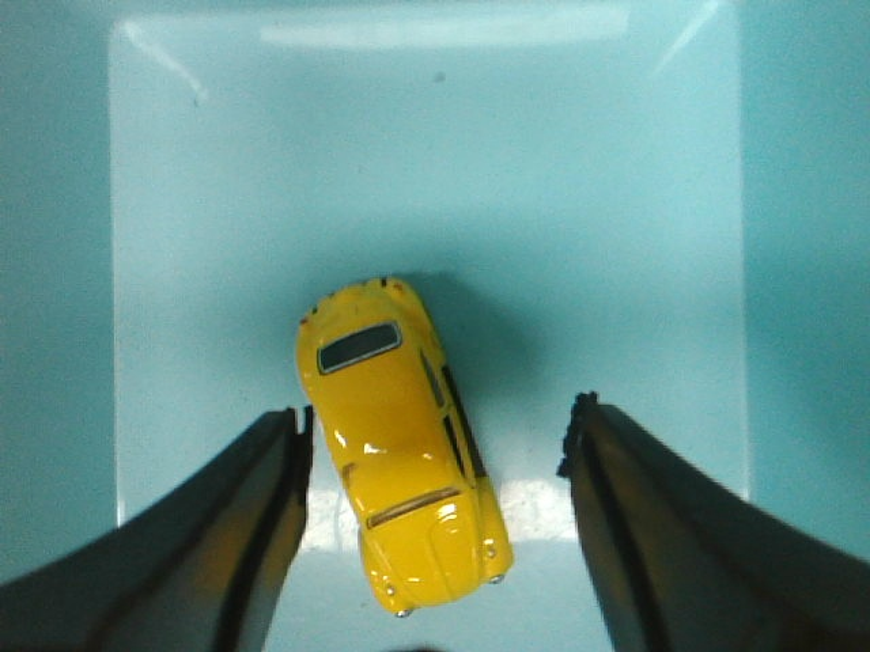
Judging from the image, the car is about ten centimetres long.
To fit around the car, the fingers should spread four centimetres.
